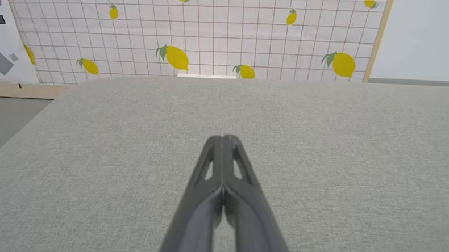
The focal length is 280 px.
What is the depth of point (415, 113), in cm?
38.2
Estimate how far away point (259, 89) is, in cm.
45.6
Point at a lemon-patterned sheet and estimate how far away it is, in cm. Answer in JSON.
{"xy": [247, 4], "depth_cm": 88.5}
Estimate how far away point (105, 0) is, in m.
0.909
